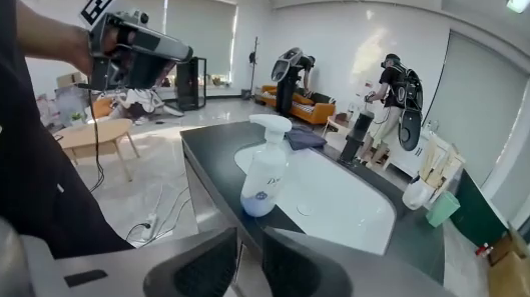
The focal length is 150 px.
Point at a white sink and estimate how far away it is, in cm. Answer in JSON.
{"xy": [353, 195], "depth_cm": 36.5}
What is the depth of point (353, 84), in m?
2.453
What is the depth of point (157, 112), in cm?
229.4
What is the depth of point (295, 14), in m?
2.913
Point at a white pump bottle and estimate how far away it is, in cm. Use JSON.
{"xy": [266, 167], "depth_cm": 20.5}
